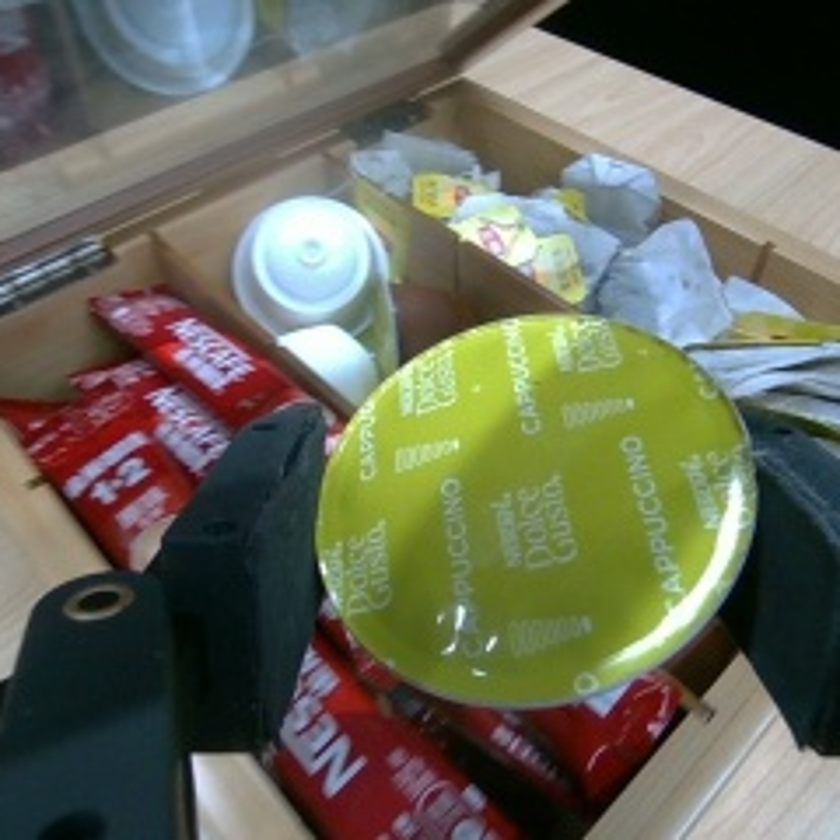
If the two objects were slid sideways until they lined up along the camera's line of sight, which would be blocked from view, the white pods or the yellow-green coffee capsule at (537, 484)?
The white pods
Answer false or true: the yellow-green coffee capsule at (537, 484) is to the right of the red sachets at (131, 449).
True
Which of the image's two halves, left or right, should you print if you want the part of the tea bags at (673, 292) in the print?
Right
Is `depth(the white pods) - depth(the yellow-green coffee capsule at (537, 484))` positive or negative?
Positive
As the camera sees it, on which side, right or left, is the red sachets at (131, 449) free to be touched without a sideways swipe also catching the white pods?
Left
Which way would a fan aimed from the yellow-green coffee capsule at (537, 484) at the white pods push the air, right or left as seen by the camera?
Left
